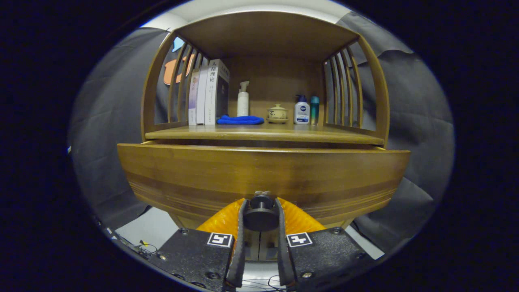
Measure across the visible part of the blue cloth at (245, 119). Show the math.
Actual span ≈ 14.8 cm
Edge pixels: (218, 119), (263, 119)
Span in the image = 263 - 218 = 45 px
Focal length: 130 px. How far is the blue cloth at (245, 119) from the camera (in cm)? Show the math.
Depth = focal length · actual span / span in the image = 130 · 14.8 / 45 = 42.8 cm
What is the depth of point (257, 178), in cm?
14.1
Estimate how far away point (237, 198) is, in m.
0.146
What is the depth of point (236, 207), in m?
0.121
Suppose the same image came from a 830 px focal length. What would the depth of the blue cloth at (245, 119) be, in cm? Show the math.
Depth = focal length · actual span / span in the image = 830 · 14.8 / 45 = 273.0 cm
